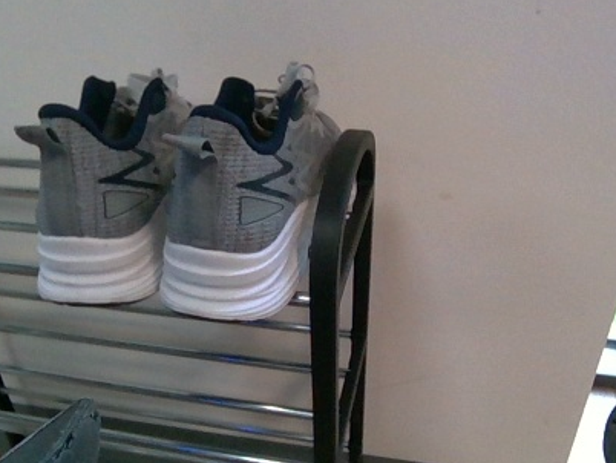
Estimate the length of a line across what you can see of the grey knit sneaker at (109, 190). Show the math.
Actual size ≈ 13.8 cm
Edges: (99, 79), (119, 301)
Size in the image = √((119 − 99)² + (301 − 79)²) = 223 px
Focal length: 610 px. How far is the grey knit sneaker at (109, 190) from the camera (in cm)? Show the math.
Depth = focal length × actual size ÷ size in the image = 610 × 13.8 ÷ 223 = 37.7 cm
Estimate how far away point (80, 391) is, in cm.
80.6
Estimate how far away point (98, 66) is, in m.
0.549
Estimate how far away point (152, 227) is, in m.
0.398
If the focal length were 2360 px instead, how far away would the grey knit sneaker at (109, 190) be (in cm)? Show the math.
Depth = focal length × actual size ÷ size in the image = 2360 × 13.8 ÷ 223 = 146.0 cm
